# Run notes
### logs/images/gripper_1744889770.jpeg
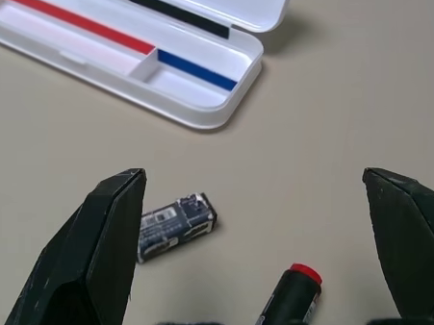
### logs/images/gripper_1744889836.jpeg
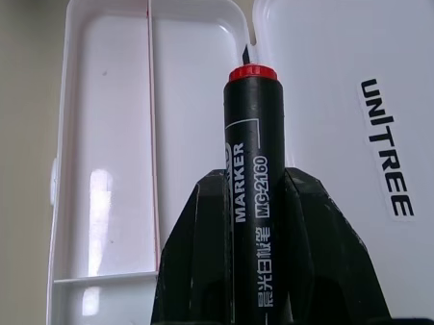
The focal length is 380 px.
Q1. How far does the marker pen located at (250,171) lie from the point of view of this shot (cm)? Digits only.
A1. 10.8

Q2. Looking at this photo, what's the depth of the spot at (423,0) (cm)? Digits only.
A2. 13.1

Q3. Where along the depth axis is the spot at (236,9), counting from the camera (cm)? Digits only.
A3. 20.3

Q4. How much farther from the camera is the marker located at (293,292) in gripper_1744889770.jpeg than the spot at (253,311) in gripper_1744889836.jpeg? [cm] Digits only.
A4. 6.5

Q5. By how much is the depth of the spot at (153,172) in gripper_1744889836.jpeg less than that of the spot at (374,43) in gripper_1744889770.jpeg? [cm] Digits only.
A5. 15.1

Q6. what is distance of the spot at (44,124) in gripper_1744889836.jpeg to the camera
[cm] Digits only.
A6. 16.5

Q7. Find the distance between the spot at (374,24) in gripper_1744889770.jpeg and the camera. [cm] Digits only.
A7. 33.2

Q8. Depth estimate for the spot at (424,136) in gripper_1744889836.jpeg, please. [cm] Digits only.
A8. 11.9

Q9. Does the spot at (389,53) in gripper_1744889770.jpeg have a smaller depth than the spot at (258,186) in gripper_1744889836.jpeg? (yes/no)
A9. No.

